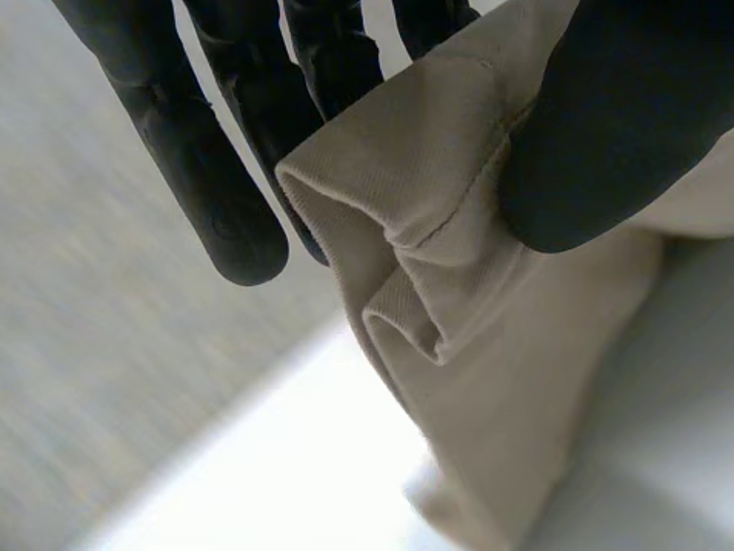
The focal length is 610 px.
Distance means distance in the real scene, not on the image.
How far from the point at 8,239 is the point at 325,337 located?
0.30m

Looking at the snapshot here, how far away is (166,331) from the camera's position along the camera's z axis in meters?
0.60

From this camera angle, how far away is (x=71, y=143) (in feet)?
1.84

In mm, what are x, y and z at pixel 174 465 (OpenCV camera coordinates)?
(-190, 189, 614)

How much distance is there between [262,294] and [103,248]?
0.15 m

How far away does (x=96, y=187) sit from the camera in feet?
1.87

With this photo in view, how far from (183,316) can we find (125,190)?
0.13 m

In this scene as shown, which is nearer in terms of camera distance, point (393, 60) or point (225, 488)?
point (225, 488)

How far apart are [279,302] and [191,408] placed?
13.6 cm

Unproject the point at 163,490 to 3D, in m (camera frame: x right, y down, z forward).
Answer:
(-0.191, 0.203, 0.584)

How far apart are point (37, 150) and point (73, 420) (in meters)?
0.25

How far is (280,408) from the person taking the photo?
545 mm

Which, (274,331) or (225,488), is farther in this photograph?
(274,331)

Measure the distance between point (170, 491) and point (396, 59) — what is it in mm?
478

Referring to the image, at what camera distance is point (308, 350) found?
2.059 feet

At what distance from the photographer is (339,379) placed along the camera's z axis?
20.05 inches

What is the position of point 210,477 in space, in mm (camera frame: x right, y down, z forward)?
(-134, 174, 528)

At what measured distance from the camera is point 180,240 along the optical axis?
593mm

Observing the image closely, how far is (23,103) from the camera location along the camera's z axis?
548 mm

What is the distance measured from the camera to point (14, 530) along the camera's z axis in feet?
1.93
